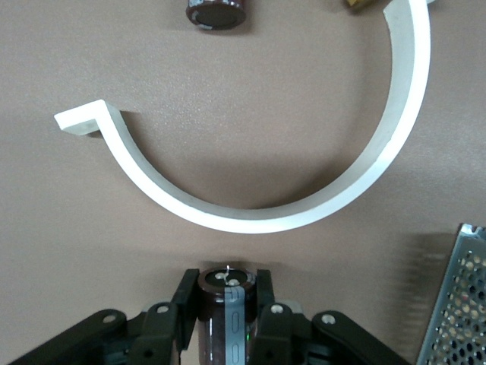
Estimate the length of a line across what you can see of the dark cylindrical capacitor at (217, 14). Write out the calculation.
Real size ≈ 2.8 cm
Edge pixels: (187, 14), (245, 14)
Size in pixels = 245 - 187 = 58 px
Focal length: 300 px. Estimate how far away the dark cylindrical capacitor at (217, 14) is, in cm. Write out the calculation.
Distance = focal length * real size / size in pixels = 300 * 2.8 / 58 = 14.5 cm
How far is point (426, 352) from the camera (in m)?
0.173
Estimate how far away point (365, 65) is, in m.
0.156
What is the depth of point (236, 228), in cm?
14.5
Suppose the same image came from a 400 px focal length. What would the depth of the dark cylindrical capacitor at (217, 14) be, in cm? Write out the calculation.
Distance = focal length * real size / size in pixels = 400 * 2.8 / 58 = 19.3 cm
